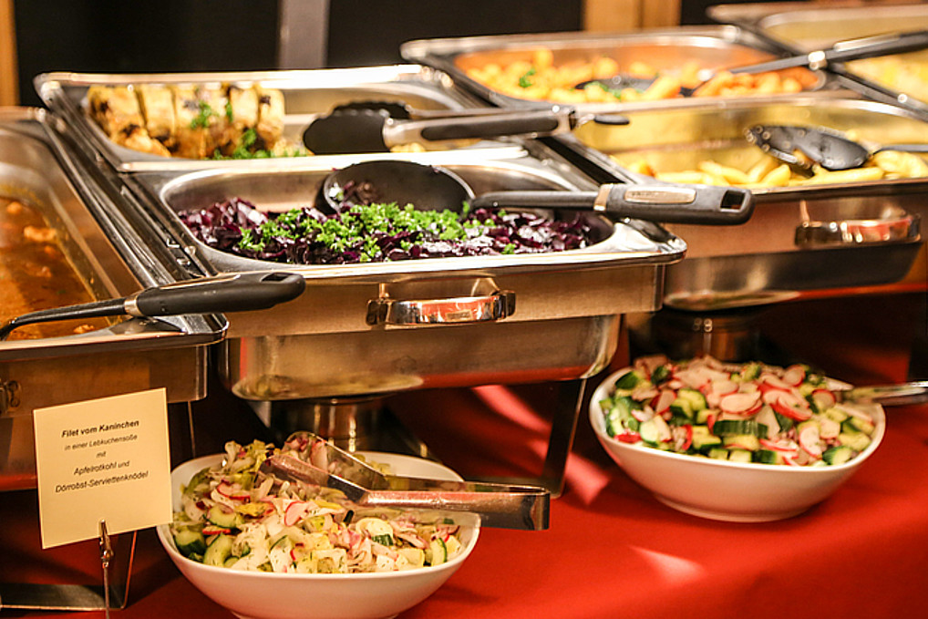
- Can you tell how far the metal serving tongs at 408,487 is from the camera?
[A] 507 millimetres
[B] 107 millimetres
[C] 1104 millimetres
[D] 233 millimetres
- [C]
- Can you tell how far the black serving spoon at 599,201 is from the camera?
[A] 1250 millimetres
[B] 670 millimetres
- [A]
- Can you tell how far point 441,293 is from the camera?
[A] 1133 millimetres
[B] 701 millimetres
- [A]
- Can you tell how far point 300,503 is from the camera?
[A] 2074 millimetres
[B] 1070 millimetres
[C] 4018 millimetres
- [B]
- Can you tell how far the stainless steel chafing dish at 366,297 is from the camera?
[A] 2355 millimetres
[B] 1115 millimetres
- [B]
